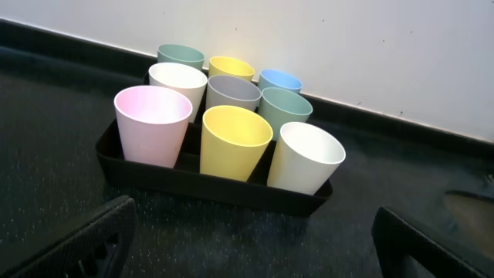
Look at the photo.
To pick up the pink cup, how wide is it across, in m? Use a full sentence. Side to side, the width of the pink cup is about 0.071m.
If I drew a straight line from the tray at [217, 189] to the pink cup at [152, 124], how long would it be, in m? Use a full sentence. Measured point to point, the tray and the pink cup are 0.108m apart.
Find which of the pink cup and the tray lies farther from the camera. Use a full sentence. Measured from the camera, the farther of the pink cup and the tray is the tray.
